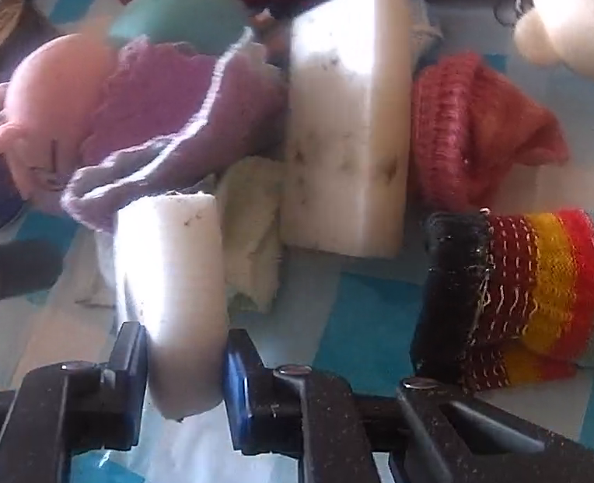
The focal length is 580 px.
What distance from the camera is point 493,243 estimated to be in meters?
0.167

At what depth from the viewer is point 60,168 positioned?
0.875ft

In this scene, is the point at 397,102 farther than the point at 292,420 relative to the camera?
Yes

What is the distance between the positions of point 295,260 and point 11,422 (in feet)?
0.618

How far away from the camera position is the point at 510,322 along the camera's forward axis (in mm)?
162

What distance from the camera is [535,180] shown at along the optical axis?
220 mm

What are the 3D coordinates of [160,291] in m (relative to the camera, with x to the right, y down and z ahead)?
(-0.029, 0.011, 0.121)

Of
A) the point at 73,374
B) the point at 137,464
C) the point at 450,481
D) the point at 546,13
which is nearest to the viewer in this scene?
the point at 450,481

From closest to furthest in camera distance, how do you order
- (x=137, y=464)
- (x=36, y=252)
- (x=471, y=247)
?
1. (x=471, y=247)
2. (x=36, y=252)
3. (x=137, y=464)

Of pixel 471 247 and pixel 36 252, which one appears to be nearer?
pixel 471 247

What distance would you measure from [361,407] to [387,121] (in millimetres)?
128

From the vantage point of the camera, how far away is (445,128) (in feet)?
0.645

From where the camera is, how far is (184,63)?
0.246m

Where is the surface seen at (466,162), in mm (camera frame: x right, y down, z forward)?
(60, -26, 197)

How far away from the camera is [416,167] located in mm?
207

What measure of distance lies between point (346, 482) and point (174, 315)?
0.064 m

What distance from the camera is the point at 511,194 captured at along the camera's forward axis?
22.2 centimetres

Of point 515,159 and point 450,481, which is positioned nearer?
point 450,481

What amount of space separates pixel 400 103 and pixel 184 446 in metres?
0.163

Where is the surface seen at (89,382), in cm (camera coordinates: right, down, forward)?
(-3.3, 2.3, 8.8)

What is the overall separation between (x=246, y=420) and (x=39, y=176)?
0.769 ft

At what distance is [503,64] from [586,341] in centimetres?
13.8

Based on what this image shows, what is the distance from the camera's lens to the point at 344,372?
22.4cm
